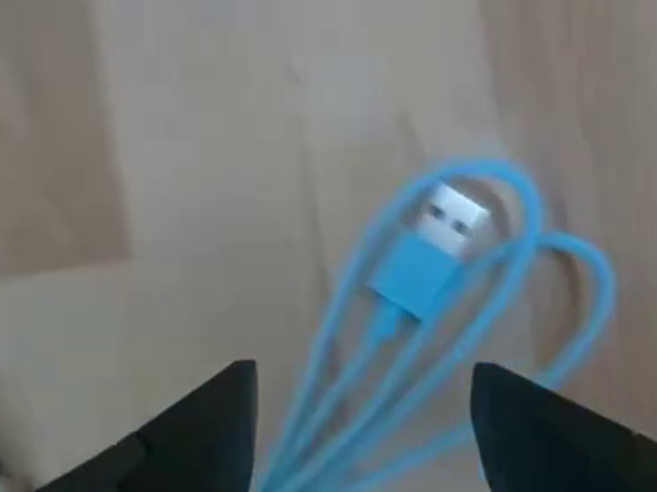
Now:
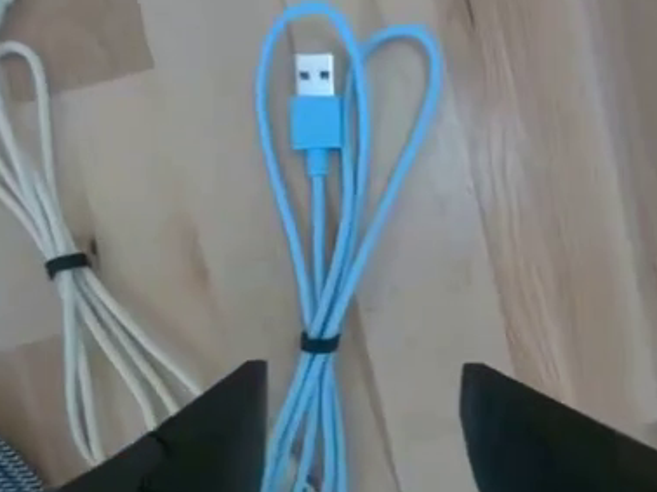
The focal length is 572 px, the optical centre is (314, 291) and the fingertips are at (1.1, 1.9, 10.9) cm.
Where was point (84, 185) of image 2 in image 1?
[4, 392]
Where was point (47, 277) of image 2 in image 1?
out of view
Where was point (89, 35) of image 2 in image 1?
[41, 211]
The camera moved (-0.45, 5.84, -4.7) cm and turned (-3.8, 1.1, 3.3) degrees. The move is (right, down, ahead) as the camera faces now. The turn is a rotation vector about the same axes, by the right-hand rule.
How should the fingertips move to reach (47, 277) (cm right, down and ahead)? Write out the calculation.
Match in image 1: out of view, so can't triangulate
Depth by eye ~ 17.8 cm
Right of the camera = (x - centre x) * depth / focal length = (47 - 314) * 17.8 / 572 = -8.3 cm
Down from the camera = (y - centre y) * depth / focal length = (277 - 291) * 17.8 / 572 = -0.4 cm
From the fingertips = (right, down, depth) - fingertips = (-8.3, -0.4, 17.8) - (1.1, 1.9, 10.9) = (-9.4, -2.3, 6.9) cm
Between the fingers? no
